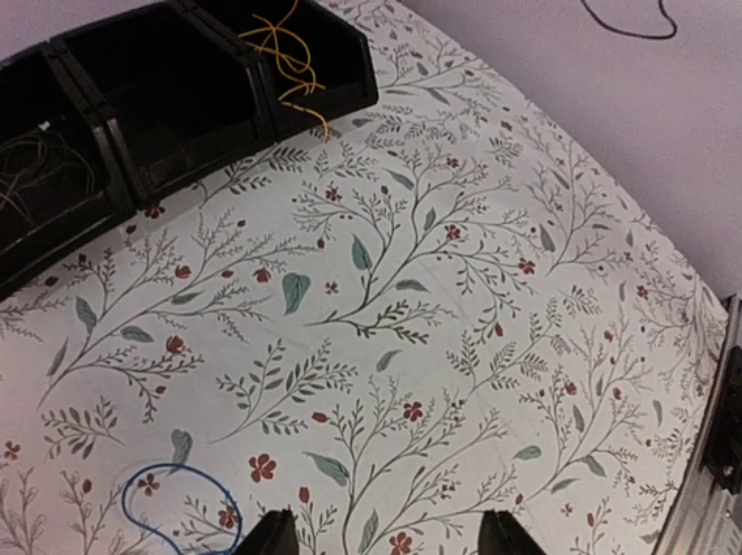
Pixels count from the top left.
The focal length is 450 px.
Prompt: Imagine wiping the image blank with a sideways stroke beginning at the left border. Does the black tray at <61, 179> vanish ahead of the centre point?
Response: yes

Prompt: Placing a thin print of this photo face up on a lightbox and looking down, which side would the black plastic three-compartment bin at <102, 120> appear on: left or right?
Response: left

